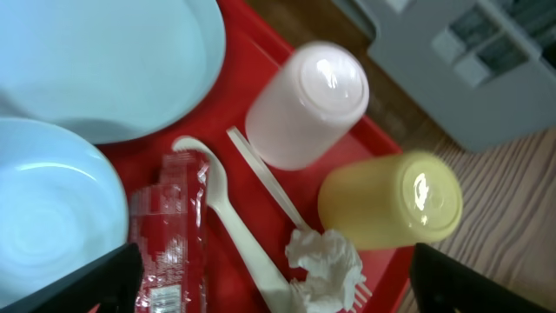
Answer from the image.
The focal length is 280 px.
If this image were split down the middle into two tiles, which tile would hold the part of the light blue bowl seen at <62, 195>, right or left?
Left
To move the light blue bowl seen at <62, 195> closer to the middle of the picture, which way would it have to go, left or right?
Right
